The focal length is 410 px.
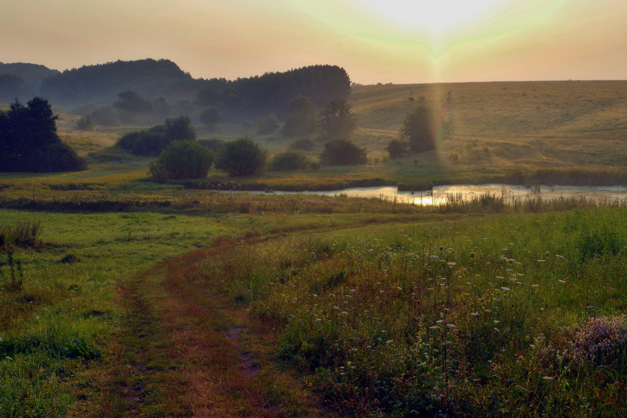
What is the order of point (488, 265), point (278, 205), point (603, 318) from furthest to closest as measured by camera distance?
point (278, 205) → point (488, 265) → point (603, 318)

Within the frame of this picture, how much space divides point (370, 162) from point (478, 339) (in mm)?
69886

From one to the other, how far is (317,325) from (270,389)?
6.01 feet

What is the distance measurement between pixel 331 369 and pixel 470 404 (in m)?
2.53

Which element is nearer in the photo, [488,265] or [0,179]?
[488,265]

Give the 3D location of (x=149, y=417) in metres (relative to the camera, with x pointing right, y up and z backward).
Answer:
(-2.38, -3.02, -5.92)

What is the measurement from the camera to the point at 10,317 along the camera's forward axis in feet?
30.1

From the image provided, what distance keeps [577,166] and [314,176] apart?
36.6 meters

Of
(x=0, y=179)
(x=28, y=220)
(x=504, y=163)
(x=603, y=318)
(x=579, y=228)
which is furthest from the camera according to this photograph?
(x=504, y=163)

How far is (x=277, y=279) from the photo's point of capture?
1269cm

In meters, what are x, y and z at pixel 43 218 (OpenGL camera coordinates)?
(-18.54, -0.66, -28.02)

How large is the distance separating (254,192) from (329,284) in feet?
133

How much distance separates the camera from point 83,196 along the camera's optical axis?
124 ft

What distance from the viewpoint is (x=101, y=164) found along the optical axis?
71.0 metres

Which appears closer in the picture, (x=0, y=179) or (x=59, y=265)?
(x=59, y=265)

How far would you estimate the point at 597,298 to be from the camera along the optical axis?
788 centimetres

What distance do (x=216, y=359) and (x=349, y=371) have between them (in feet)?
8.90

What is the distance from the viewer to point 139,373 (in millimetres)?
7316

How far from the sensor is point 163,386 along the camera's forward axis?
6797 millimetres

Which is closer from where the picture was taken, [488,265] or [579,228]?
[488,265]

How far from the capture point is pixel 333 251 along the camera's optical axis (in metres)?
15.5

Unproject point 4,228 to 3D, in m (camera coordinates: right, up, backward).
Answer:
(-14.62, -0.93, -19.33)

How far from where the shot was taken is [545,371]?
568 cm
